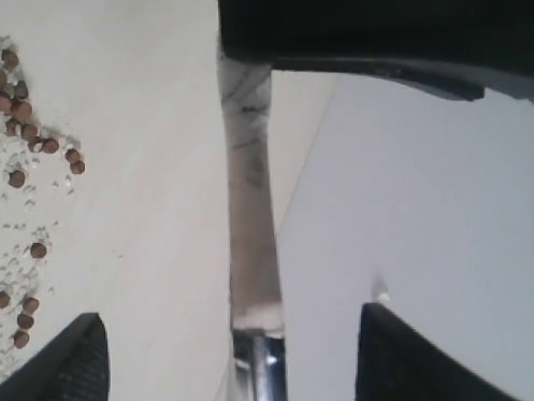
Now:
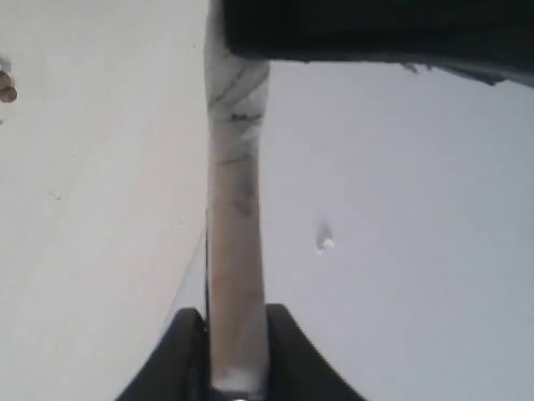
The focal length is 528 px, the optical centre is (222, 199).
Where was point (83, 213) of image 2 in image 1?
[142, 269]
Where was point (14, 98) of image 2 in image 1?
[83, 170]
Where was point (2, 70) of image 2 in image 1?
[73, 148]
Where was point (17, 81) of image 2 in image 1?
[85, 156]
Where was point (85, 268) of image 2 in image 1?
[145, 321]
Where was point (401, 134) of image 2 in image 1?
[453, 189]
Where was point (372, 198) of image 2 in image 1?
[427, 253]
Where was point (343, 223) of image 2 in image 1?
[398, 278]
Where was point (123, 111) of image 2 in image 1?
[177, 177]
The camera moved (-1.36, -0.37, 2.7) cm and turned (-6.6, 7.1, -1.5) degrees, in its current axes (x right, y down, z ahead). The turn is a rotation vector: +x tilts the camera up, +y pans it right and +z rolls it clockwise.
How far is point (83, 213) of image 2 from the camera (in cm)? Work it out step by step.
In image 1: (142, 269)
Lens distortion: small
Corrected for the turn = (142, 269) rotated by (6.6, -7.1, 1.5) degrees = (73, 206)
Shift in x = 73 − 83 = -10 px
Pixels from centre = 73 − 222 = -149 px
Depth = (focal length × move right − pixels from centre × move ahead) ÷ shift = (528 × (-1.36) − (-149) × 2.7) ÷ (-10) = (-718.08 − (-402.3)) ÷ (-10) = -315.78 ÷ (-10) = 31.6 cm
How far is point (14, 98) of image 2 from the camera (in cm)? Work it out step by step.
In image 1: (83, 170)
Lens distortion: small
Corrected for the turn = (83, 170) rotated by (6.6, -7.1, 1.5) degrees = (9, 101)
Shift in x = 9 − 14 = -5 px, too small to triangulate
Depth by eye ≈ 23.2 cm
